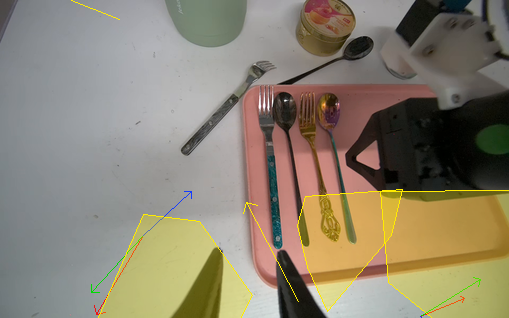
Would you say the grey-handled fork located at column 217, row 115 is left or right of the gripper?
left
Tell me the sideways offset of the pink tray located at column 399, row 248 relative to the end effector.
right by 0.205 metres
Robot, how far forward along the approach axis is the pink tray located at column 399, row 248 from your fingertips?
0.103 metres
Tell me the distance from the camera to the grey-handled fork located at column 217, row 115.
0.269 metres
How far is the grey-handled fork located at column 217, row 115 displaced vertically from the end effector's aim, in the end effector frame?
up by 0.017 metres
